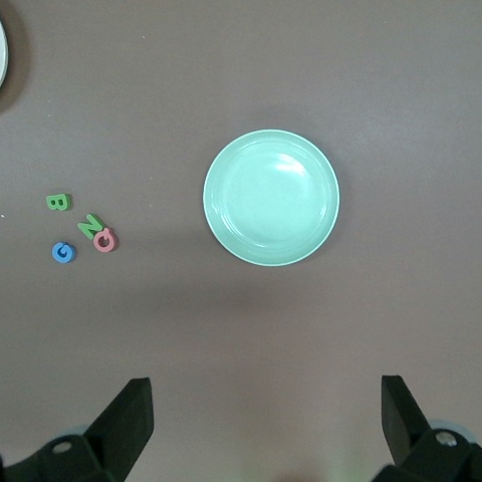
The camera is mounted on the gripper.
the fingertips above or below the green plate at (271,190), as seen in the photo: below
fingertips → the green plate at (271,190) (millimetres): 440
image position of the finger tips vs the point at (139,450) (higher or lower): higher
